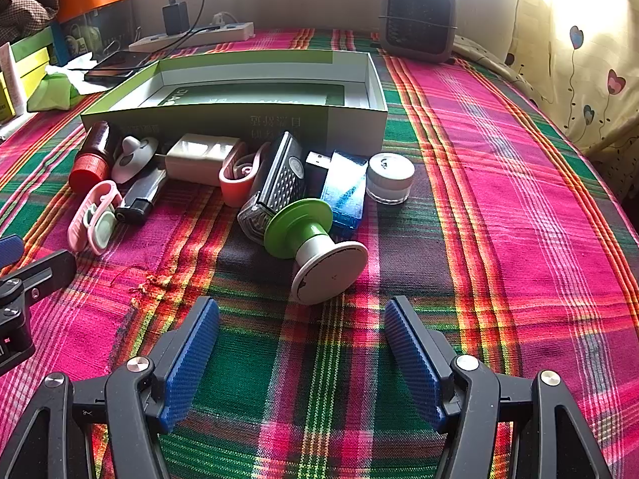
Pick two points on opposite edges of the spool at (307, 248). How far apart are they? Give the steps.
Physical span ≈ 4.2 cm
Edges: (277, 214), (344, 290)
Apparent span = √((344 − 277)² + (290 − 214)²) = 101 px
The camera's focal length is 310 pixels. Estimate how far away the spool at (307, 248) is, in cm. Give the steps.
Distance = focal length × physical span / apparent span = 310 × 4.2 / 101 = 12.9 cm
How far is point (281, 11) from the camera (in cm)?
55.5
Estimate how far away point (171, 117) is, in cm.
19.7
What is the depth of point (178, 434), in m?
0.087
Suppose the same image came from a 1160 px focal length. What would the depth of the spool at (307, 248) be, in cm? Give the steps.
Distance = focal length × physical span / apparent span = 1160 × 4.2 / 101 = 48.2 cm
